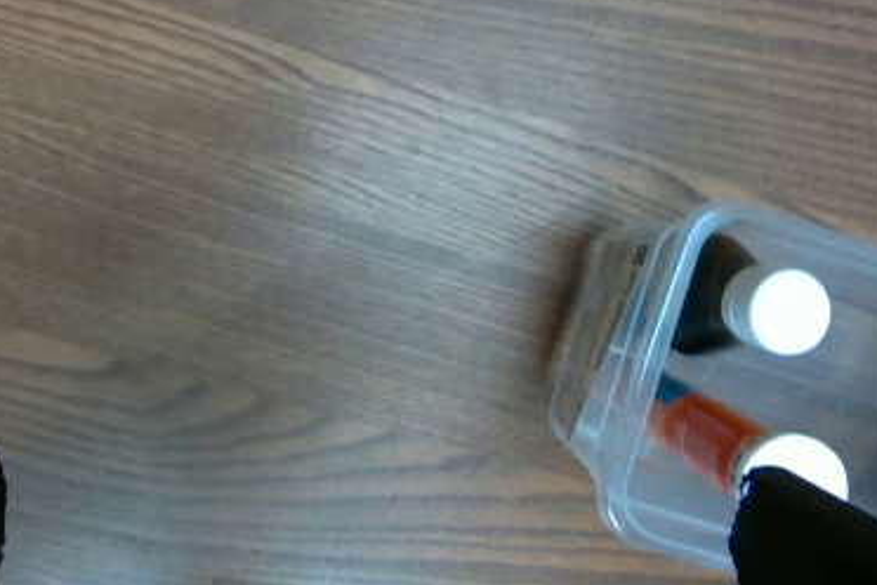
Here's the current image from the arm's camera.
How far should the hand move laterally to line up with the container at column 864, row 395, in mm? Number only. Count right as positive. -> +256
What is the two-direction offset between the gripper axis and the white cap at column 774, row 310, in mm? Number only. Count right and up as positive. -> +141, -71
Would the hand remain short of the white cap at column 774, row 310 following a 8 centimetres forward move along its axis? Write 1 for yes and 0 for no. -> 1
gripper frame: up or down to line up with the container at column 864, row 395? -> down
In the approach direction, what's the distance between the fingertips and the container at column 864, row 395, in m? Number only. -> 0.242
